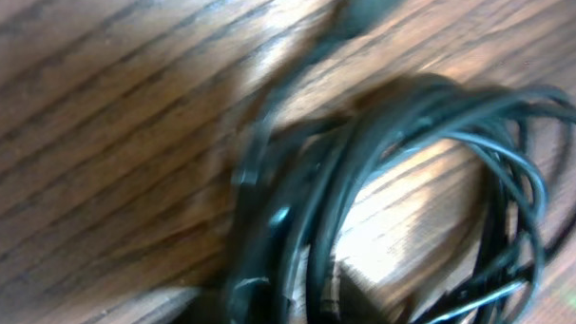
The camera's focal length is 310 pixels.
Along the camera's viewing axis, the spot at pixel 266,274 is 8.8cm out.
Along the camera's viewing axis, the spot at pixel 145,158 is 7.7cm out.
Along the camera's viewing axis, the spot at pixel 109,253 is 8.1cm out.
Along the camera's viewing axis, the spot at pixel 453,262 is 14.2cm out.
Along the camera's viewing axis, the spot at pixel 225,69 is 7.8cm out.
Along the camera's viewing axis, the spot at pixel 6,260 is 7.2cm out.
